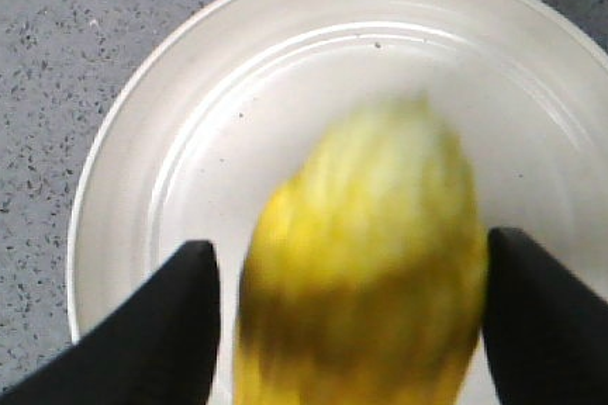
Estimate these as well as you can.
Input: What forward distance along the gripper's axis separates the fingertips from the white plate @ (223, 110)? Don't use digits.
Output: five inches
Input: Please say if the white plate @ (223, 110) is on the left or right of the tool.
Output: left
